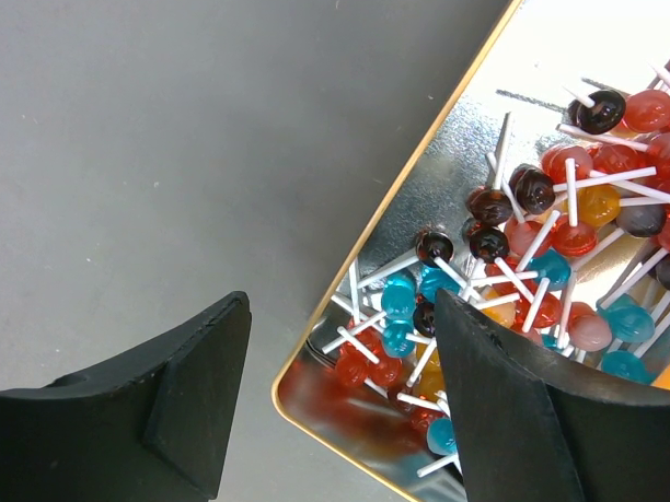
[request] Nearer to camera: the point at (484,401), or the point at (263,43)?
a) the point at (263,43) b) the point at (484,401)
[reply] b) the point at (484,401)
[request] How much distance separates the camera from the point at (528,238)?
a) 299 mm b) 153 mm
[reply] b) 153 mm
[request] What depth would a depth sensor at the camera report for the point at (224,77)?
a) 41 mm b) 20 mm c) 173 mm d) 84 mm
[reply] c) 173 mm
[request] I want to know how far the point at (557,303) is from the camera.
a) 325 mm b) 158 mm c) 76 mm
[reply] b) 158 mm
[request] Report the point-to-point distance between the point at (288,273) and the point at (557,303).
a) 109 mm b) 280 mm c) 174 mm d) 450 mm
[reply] a) 109 mm
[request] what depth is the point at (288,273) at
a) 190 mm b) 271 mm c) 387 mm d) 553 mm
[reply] a) 190 mm
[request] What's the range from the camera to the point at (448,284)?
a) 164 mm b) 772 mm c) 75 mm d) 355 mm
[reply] a) 164 mm
